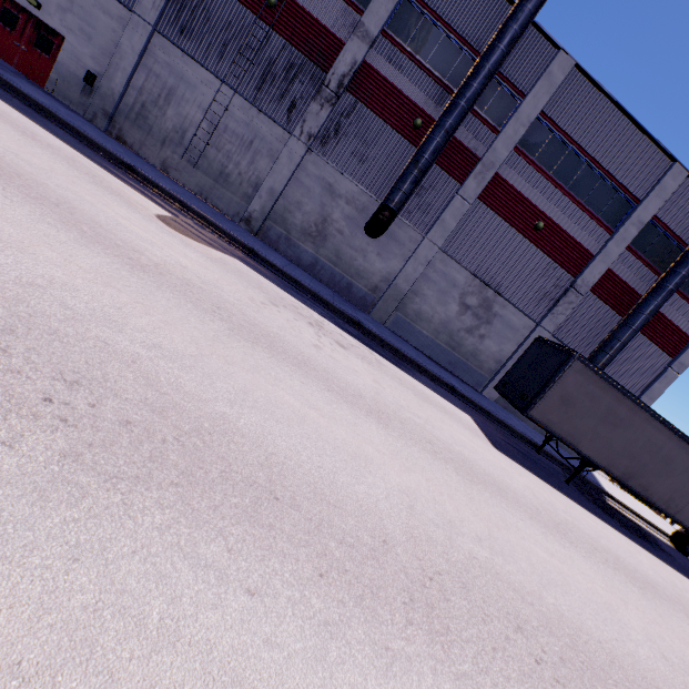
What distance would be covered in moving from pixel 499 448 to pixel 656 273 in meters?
15.8

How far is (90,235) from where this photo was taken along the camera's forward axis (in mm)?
5779

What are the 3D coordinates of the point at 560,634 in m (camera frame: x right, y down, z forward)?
(2.58, 3.45, 4.20)

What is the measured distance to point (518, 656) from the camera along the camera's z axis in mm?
3409

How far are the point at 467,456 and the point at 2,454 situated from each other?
26.7 ft

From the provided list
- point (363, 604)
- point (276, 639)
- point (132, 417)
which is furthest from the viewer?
point (132, 417)

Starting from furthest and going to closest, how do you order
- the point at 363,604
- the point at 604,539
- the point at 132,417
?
1. the point at 604,539
2. the point at 132,417
3. the point at 363,604

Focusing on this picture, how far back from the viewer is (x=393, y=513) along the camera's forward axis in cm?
422

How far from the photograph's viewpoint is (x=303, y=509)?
10.9ft

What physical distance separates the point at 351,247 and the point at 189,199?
25.2 feet

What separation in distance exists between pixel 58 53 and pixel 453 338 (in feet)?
74.9

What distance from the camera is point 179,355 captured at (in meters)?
4.31

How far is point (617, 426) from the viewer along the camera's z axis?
12.8 meters

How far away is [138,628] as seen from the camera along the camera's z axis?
1823 millimetres

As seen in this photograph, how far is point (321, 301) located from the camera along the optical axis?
14212 millimetres

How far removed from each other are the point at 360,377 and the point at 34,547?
6.85 m

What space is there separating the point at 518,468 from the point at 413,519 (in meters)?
7.76

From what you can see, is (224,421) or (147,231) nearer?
(224,421)

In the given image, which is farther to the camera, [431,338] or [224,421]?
[431,338]

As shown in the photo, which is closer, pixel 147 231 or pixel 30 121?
pixel 147 231

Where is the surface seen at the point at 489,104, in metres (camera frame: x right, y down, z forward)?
(6.91, -11.38, 16.77)

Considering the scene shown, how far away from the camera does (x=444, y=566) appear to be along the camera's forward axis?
12.9ft

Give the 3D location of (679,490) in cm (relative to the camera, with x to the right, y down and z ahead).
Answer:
(1282, 560, 1344)
